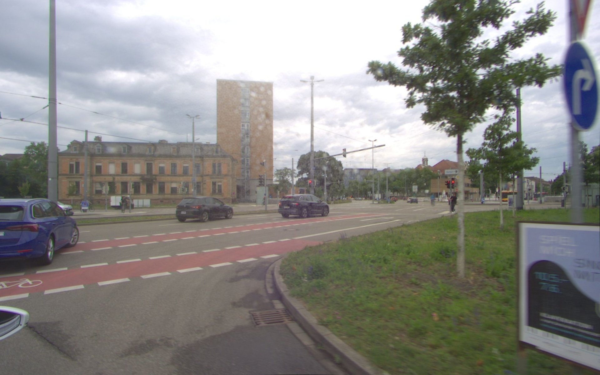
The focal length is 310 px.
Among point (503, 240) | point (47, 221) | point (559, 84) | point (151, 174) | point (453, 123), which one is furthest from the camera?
point (151, 174)

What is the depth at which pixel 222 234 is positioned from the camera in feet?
40.6

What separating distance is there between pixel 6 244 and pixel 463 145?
8.58 metres

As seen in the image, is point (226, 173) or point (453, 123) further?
point (226, 173)

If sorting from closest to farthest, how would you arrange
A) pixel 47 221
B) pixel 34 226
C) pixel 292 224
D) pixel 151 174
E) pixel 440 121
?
pixel 440 121, pixel 34 226, pixel 47 221, pixel 292 224, pixel 151 174

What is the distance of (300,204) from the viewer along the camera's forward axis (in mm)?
20701

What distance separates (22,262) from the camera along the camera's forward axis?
23.2ft

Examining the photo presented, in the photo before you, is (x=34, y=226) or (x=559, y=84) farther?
(x=34, y=226)

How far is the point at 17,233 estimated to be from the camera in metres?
5.97

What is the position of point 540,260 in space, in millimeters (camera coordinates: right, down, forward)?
(5332, 1428, 6805)

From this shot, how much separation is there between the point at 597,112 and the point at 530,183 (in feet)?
240

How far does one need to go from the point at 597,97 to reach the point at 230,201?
7125 centimetres

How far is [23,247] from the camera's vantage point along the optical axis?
19.6ft

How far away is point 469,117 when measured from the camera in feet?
18.4

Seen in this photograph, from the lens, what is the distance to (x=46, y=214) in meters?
7.62

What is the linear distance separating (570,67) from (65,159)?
82503 mm

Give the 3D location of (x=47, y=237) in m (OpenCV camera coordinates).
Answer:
(-5.49, 0.92, 6.66)

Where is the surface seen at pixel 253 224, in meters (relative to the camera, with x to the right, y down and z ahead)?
(-2.50, 1.60, 16.55)

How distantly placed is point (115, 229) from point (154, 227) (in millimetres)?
1566

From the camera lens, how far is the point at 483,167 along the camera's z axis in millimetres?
13133

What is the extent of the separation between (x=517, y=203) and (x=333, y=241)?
24.8 m

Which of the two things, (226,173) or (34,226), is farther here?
(226,173)

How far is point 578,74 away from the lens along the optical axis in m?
2.04
